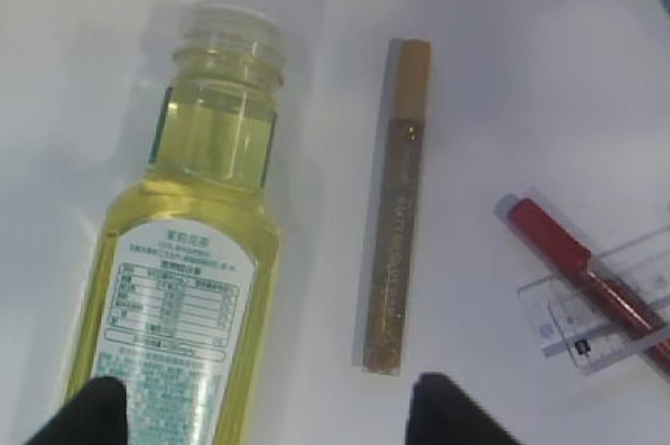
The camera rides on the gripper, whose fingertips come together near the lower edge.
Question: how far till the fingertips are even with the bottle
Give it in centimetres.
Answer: 11.3

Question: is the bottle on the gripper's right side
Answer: Nope.

